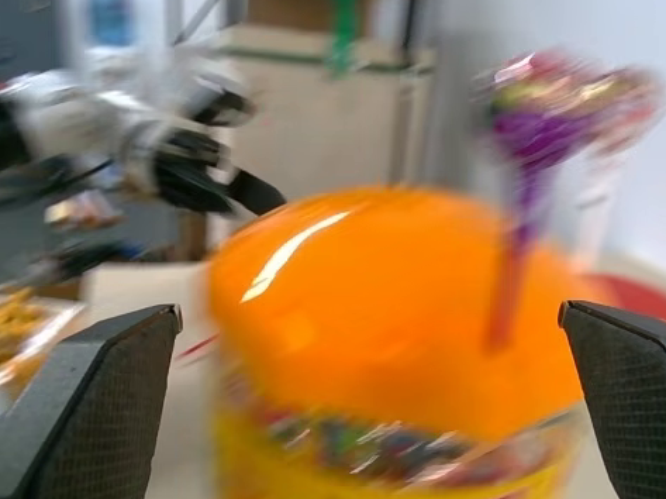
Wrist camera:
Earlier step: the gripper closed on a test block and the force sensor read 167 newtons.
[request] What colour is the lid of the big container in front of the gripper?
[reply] Orange
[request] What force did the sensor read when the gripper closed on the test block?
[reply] The sensor read 167 newtons.
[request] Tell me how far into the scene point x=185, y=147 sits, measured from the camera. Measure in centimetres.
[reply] 39.6
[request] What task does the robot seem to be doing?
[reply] Possibly handling a container or its lid
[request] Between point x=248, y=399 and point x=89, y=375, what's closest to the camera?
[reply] point x=89, y=375
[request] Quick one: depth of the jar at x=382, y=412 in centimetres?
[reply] 15.6
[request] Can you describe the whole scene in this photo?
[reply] A large container with a shiny rounded top sits close to the camera, between two dark gripper fingers. Blurry, colourful wrapped items on sticks are at the right, and a white and black robot arm is at the upper left. Behind them are a cardboard-coloured box or panel and a pale wall.
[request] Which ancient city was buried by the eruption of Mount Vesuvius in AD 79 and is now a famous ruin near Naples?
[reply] Pompeii
